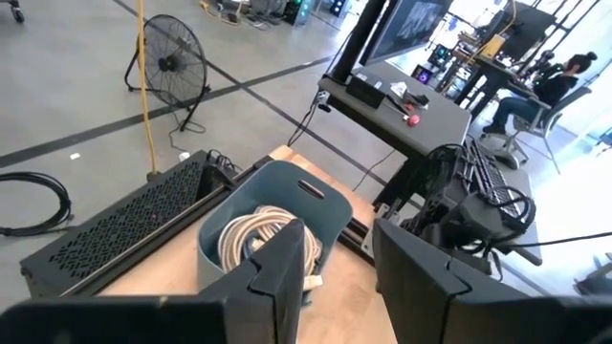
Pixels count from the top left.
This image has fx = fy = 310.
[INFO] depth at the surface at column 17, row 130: 62.7 inches
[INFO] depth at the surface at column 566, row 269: 102.0 inches
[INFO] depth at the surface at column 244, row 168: 80.4 inches
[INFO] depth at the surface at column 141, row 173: 66.6 inches
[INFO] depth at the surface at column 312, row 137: 102.9 inches
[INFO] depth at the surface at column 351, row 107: 36.1 inches
